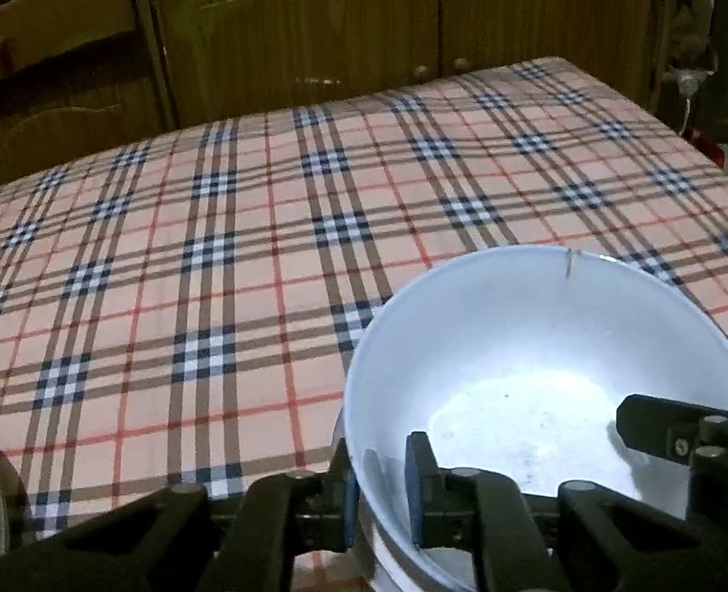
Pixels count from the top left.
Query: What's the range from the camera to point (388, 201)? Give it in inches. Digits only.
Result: 16.0
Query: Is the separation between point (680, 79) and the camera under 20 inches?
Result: No.
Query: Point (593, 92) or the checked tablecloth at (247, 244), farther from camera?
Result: point (593, 92)
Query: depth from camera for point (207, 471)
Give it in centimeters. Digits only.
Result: 24.1
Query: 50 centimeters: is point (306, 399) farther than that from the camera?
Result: No.
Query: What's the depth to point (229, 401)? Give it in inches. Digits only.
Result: 10.7
